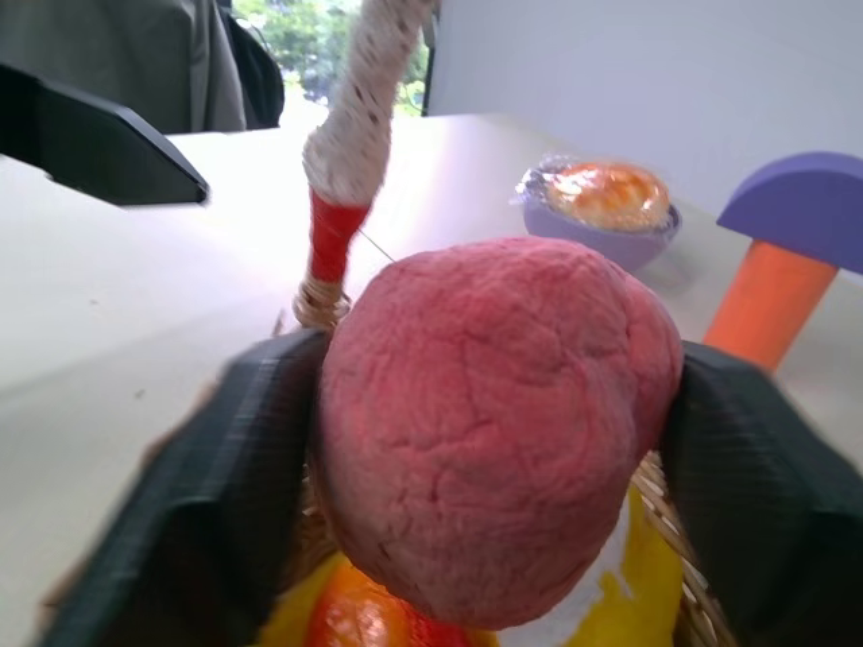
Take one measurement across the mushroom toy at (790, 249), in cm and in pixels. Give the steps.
Actual span ≈ 13.7 cm
Edge pixels: (777, 366), (801, 155)
Span in the image = √((801 - 777)² + (366 - 155)²) = 212 px
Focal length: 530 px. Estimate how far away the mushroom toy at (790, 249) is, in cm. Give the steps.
Depth = focal length × actual span / span in the image = 530 × 13.7 / 212 = 34.2 cm
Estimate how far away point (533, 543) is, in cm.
6.6
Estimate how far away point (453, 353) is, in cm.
6.9
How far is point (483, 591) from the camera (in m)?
0.07
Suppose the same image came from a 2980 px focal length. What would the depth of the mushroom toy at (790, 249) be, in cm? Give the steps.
Depth = focal length × actual span / span in the image = 2980 × 13.7 / 212 = 192.6 cm
